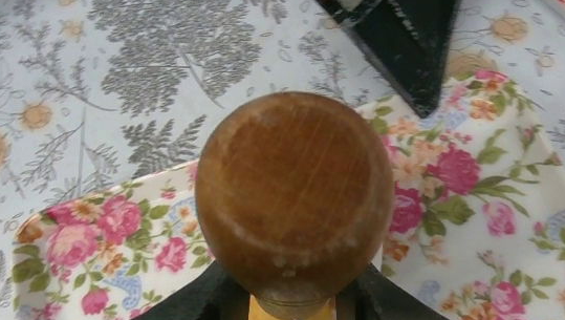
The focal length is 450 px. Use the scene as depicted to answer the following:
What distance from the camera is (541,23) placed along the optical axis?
0.272 metres

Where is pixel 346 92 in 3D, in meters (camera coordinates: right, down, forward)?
(0.038, -0.040, 0.275)

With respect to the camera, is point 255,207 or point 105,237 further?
point 105,237

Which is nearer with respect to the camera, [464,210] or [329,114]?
[329,114]

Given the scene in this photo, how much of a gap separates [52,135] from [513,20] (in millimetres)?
296

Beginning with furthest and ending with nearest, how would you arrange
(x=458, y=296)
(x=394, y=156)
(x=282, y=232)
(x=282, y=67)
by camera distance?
(x=282, y=67)
(x=394, y=156)
(x=458, y=296)
(x=282, y=232)

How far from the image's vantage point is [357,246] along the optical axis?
3.14 inches

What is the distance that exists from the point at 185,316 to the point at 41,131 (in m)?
0.259

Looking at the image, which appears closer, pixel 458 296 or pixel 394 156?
pixel 458 296

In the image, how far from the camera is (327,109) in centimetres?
8.7

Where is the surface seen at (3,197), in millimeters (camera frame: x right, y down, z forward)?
(-174, 24, 285)

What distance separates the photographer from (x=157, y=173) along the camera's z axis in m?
0.258

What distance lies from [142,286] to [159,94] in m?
0.121

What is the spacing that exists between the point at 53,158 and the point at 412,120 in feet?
0.727

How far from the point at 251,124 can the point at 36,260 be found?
23.1 cm

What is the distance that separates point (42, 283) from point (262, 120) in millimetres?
230

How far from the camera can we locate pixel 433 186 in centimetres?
24.3

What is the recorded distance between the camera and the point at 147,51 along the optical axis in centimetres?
30.9

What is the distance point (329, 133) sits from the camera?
85 mm

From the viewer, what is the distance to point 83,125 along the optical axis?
0.295 m

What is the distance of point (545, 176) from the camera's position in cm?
23.2

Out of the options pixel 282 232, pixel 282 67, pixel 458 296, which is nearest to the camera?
pixel 282 232

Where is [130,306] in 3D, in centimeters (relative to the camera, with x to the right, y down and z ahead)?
(-8.4, 8.1, 24.6)
